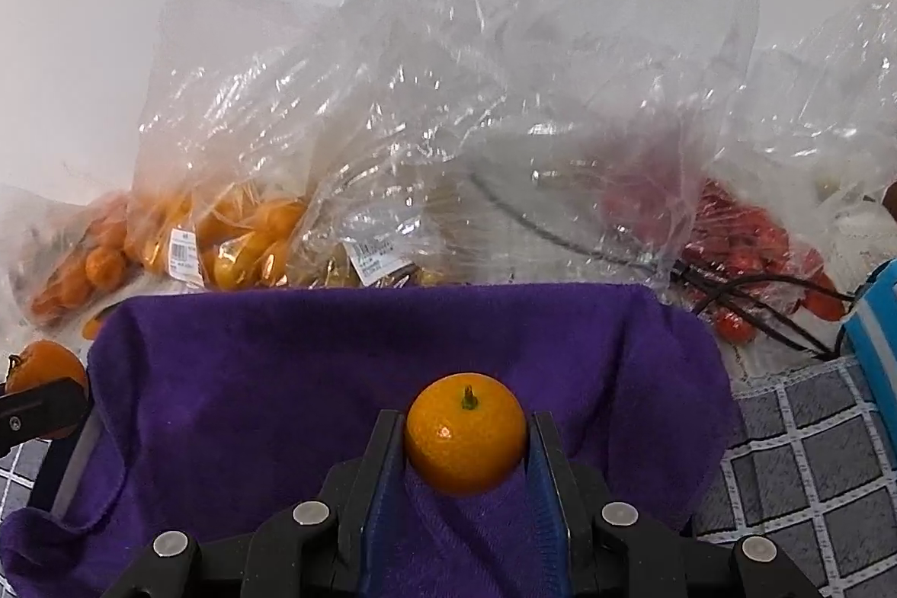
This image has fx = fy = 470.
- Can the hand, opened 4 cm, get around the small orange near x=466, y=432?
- yes
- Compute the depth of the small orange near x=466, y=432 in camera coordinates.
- about 10.4 cm
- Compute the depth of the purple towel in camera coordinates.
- about 23.1 cm
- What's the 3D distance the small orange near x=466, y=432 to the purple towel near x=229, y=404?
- about 18.3 cm
